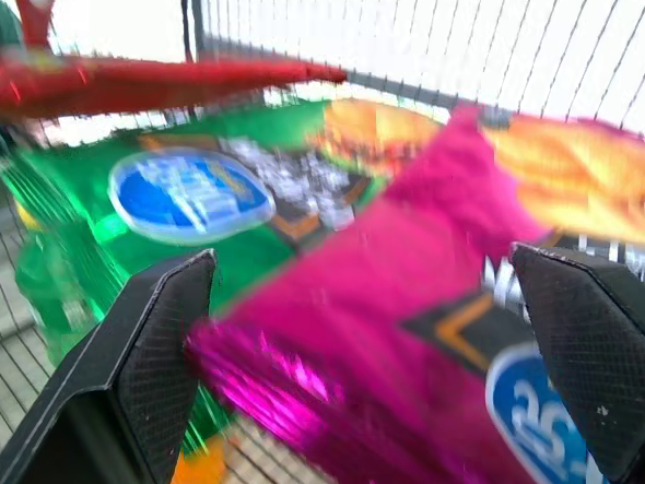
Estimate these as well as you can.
(1) Could you check which is nearer to the camera, the point at (x=115, y=334) or the point at (x=551, y=415)?
Solution: The point at (x=115, y=334).
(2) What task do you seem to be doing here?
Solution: I seem to be picking up or placing a snack bag in a wire basket or cart.
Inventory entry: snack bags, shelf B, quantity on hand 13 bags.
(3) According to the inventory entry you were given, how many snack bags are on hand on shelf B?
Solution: 13 bags
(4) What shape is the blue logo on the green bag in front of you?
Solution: Oval
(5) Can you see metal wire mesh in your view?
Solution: Yes, metal wire mesh is visible around the items.
